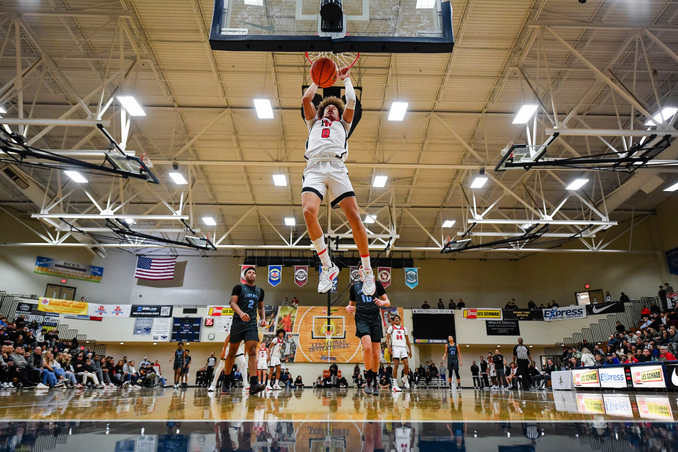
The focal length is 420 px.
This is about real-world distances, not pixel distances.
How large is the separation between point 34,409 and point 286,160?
42.9ft

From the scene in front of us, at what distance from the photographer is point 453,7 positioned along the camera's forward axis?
1071 centimetres

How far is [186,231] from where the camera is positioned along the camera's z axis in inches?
803

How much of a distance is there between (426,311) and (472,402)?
67.0ft

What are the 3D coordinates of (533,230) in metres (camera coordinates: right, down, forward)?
(8.56, 0.19, 18.52)

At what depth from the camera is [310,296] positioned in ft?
92.0

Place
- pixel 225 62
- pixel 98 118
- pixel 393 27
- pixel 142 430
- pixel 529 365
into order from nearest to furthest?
pixel 142 430 < pixel 393 27 < pixel 98 118 < pixel 225 62 < pixel 529 365

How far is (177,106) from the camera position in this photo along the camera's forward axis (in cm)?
1438

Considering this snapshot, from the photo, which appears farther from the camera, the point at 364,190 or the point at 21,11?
the point at 364,190

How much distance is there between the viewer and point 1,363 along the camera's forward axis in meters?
11.1

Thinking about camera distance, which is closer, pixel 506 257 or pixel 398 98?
pixel 398 98

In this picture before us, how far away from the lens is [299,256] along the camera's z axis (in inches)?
994

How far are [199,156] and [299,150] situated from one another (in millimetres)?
4207

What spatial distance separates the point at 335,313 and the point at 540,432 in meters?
22.1

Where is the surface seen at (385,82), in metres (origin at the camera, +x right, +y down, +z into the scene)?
(1.48, -4.54, 13.31)

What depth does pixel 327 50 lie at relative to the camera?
4488mm

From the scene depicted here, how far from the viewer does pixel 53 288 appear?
75.7 feet

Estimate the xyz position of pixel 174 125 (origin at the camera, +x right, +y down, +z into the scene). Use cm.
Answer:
(-559, -344, 1431)

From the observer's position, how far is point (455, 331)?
80.8 feet

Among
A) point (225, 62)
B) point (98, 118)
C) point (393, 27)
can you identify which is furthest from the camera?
point (225, 62)

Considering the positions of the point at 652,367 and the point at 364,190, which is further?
the point at 364,190

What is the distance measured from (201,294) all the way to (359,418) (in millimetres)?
26591

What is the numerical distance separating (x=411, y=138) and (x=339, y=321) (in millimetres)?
12200
